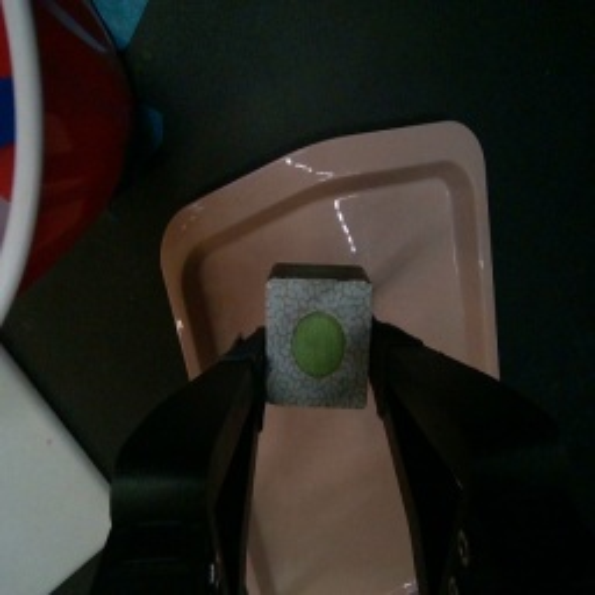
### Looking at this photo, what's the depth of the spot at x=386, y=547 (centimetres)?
21.9

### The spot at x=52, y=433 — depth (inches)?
7.1

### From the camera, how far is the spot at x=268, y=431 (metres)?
0.194

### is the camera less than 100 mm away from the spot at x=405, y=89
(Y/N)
N.

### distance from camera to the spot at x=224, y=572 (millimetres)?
83

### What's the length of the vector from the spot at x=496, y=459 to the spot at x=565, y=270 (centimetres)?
16.8

